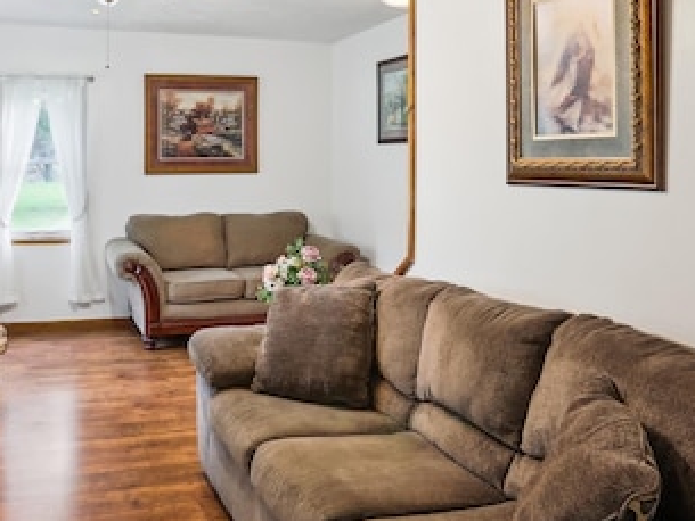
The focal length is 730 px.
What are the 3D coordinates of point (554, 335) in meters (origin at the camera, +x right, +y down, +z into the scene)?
(0.58, 0.21, 2.24)

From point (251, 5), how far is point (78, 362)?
2789 millimetres

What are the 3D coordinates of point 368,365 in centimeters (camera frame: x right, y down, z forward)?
(6, 39, 283)

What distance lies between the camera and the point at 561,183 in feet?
8.35

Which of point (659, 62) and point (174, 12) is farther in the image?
point (174, 12)

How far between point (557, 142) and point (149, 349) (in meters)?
3.74

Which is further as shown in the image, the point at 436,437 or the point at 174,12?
the point at 174,12

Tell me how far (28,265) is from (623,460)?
17.4 ft

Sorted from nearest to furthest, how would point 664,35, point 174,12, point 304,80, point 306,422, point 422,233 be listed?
point 664,35
point 306,422
point 422,233
point 174,12
point 304,80

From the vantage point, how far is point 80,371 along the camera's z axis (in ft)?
15.6

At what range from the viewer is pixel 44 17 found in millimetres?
5256

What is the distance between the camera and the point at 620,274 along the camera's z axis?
7.76ft

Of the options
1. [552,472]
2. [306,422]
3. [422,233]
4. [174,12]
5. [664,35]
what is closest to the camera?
[552,472]

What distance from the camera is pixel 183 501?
296 cm

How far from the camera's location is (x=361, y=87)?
245 inches

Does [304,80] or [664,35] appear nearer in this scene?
[664,35]

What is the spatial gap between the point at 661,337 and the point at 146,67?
501 centimetres

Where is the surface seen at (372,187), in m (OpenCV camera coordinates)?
(0.18, -0.61, 6.11)

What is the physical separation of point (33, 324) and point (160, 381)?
185 centimetres

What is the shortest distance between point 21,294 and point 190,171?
176cm

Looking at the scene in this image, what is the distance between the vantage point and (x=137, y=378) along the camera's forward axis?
15.3 feet

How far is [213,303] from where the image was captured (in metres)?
5.53

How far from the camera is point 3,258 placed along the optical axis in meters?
5.62
